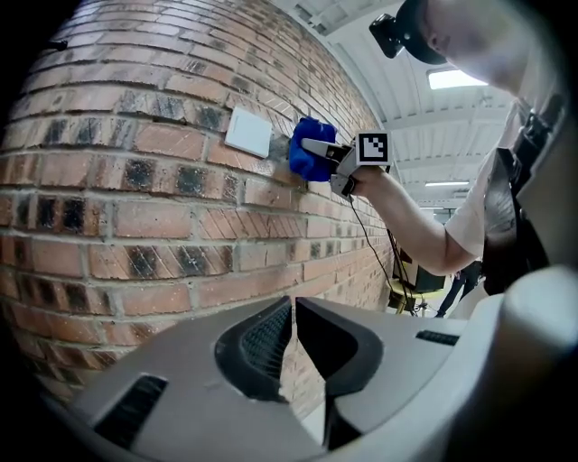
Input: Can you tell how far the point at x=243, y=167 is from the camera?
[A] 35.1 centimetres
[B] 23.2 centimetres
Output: B
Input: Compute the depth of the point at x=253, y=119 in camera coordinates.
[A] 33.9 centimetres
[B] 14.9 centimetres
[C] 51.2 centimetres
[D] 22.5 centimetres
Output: D
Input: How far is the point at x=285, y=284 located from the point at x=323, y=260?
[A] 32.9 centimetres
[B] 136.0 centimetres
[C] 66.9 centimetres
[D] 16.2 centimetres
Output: D
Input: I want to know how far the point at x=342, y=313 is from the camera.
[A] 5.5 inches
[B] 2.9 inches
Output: B
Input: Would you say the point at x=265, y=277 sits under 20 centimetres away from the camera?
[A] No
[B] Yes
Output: A
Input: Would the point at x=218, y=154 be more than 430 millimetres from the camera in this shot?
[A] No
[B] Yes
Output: A
